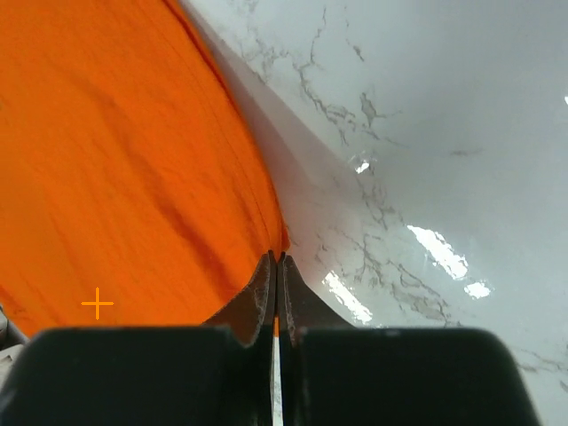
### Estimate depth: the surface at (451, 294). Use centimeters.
15.5

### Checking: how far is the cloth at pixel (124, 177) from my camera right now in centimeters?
24.0

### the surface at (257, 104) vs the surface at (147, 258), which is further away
surface at (147, 258)

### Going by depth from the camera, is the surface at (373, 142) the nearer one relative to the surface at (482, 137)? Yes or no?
no

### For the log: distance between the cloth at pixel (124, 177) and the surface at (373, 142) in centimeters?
17.6

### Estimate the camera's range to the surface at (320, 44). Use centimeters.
14.1

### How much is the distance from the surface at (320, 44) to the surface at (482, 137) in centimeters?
7.2

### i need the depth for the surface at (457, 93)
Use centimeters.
12.3

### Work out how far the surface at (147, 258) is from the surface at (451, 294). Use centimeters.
21.1

